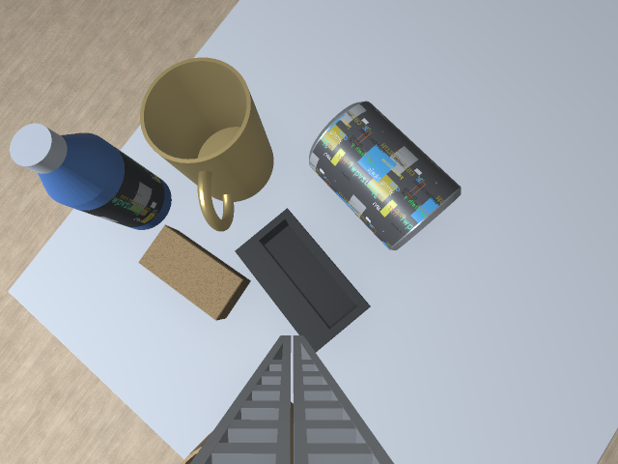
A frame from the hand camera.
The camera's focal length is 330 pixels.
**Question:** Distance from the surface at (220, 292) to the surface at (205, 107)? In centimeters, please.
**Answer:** 17 centimeters

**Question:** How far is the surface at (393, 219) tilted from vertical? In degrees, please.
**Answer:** 45 degrees

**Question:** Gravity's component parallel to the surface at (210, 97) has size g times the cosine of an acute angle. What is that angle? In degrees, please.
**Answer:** 0 degrees

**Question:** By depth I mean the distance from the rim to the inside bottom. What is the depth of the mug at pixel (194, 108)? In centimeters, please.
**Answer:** 10 centimeters

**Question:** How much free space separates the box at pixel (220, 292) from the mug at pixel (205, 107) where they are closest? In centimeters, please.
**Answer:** 3 centimeters

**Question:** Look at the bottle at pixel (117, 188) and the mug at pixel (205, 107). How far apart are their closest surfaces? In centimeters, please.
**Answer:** 3 centimeters

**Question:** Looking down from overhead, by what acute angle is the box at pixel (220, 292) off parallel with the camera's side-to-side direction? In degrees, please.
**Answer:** 33 degrees

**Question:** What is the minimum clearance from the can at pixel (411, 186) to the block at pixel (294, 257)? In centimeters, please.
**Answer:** 4 centimeters

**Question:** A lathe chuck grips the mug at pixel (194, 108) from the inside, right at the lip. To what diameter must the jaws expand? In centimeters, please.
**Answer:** 8 centimeters

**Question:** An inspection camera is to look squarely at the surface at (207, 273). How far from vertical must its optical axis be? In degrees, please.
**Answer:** 0 degrees

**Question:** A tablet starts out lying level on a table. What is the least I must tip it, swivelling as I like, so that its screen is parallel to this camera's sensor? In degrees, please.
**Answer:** 12 degrees

